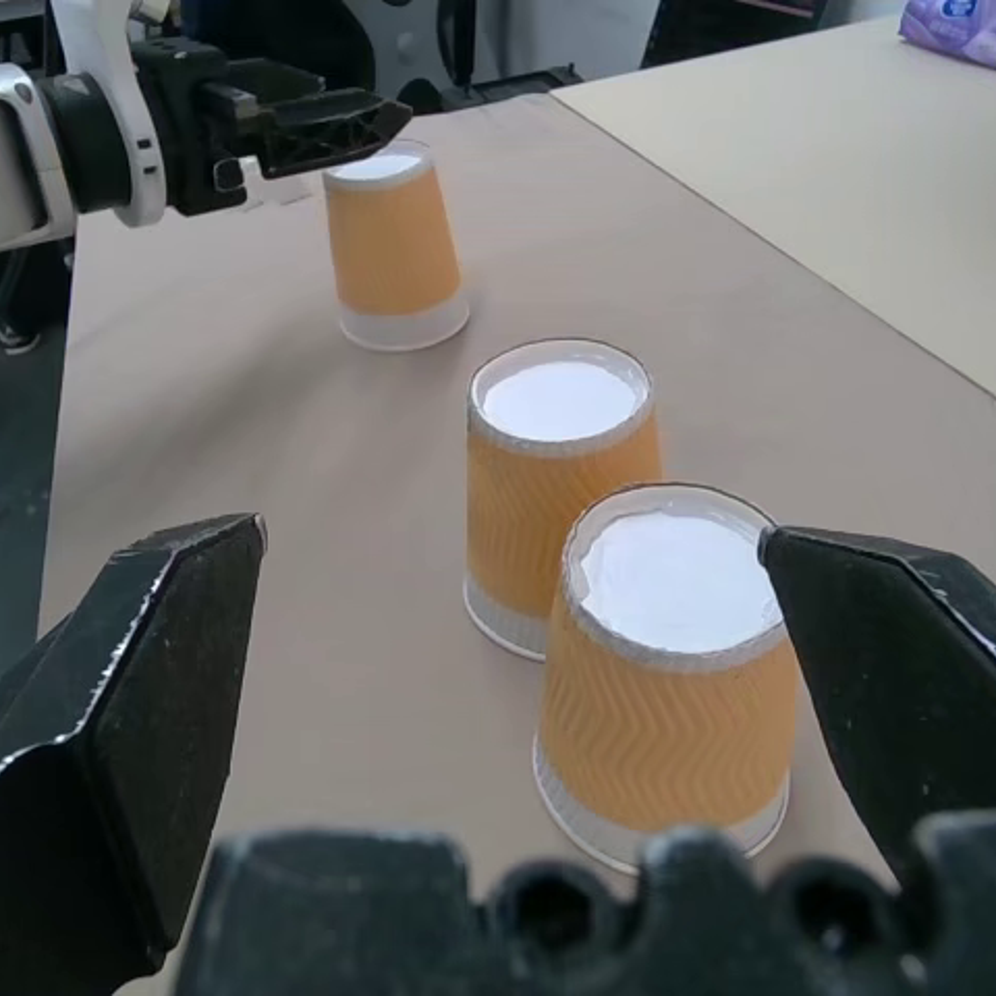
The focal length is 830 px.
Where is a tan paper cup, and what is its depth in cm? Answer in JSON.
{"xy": [673, 673], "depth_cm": 16.5}
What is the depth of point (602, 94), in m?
0.699
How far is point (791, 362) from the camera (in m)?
0.374
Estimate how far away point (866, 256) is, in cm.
44.0
